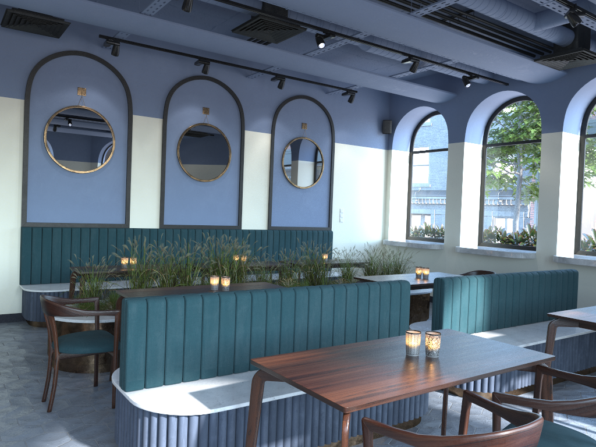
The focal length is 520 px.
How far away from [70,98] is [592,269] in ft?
23.0

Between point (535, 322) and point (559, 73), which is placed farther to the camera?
point (559, 73)

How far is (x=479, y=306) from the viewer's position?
4.55m

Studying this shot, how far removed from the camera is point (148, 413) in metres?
2.64

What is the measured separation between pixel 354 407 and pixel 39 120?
588 centimetres

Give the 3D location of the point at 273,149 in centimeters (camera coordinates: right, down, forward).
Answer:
(-39, -117, 824)

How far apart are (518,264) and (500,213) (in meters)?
1.11

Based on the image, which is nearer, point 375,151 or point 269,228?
point 269,228

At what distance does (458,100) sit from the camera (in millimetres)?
8416

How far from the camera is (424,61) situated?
7062mm

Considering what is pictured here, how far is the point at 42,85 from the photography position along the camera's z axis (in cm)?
632

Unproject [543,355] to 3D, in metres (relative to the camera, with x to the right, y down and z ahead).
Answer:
(1.29, 0.69, 2.71)

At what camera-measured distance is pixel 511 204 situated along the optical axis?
321 inches

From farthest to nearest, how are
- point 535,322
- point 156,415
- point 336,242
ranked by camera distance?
point 336,242 → point 535,322 → point 156,415

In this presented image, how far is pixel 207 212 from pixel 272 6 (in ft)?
10.5

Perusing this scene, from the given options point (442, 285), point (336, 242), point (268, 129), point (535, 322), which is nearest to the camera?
point (442, 285)

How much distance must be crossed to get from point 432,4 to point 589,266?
404 centimetres

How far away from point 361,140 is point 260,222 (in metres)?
2.55

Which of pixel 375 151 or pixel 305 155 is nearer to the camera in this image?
pixel 305 155

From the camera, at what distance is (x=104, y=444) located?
3142mm

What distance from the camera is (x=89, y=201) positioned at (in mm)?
6690

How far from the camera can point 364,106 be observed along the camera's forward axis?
934 centimetres

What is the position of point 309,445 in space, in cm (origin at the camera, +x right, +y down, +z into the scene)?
(7, 129, 300)
